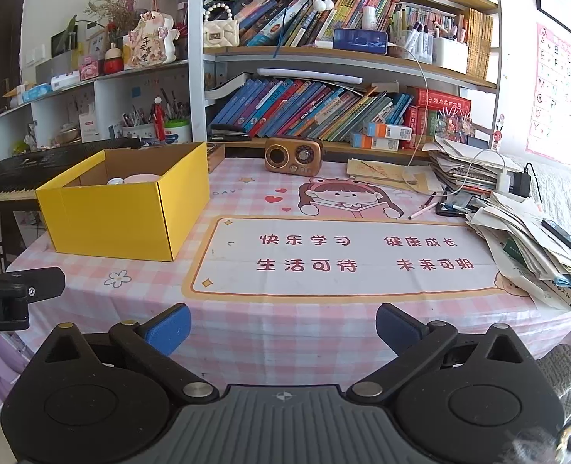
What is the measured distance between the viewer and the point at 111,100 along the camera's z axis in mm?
867

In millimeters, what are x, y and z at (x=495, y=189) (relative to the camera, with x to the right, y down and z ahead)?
(552, -113, 603)

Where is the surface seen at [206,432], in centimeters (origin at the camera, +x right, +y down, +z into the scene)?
(-1.4, 3.7, 4.2)

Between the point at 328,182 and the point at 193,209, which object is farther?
the point at 328,182

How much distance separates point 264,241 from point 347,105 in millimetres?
598

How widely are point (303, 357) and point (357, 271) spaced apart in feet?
0.433

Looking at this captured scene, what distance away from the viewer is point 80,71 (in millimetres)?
734

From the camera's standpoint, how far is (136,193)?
32.4cm

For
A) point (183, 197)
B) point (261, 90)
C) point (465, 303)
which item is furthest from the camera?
point (261, 90)

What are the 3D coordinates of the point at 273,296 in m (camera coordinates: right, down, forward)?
(-0.014, 0.075, 0.333)

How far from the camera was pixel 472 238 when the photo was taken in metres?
0.458

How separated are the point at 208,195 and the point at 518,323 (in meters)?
0.583

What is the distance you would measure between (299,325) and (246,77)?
29.40 inches

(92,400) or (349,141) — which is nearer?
(92,400)

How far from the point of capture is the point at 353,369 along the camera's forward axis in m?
0.341

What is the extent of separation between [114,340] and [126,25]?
1.116m

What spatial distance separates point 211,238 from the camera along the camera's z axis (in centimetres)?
43.8

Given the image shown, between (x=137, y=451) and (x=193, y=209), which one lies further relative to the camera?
(x=193, y=209)

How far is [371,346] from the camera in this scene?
1.046 ft

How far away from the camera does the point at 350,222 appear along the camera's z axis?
49.5cm

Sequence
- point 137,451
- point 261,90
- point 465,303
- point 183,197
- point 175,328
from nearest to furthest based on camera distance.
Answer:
point 137,451, point 175,328, point 465,303, point 183,197, point 261,90

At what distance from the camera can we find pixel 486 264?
0.388 metres

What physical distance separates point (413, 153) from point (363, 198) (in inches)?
12.48
